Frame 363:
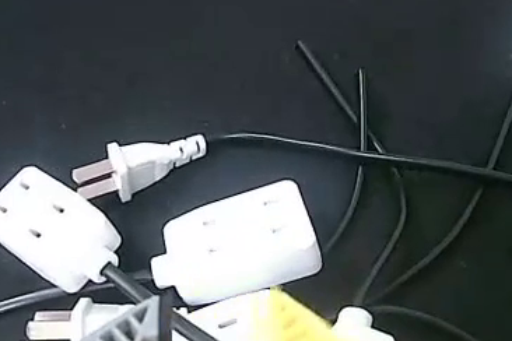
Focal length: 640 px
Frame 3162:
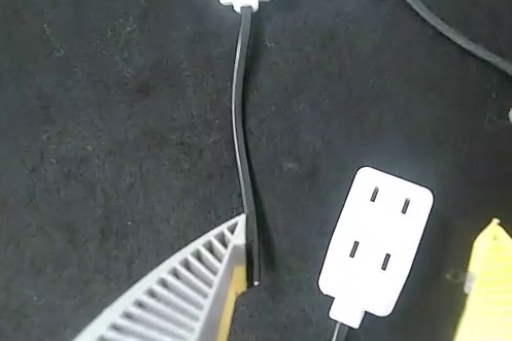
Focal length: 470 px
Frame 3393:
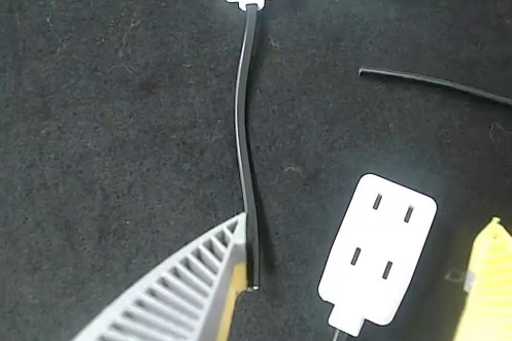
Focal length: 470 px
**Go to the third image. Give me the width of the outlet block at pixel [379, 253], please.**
0.029 m

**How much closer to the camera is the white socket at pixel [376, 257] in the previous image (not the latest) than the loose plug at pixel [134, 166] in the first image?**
0.065 m

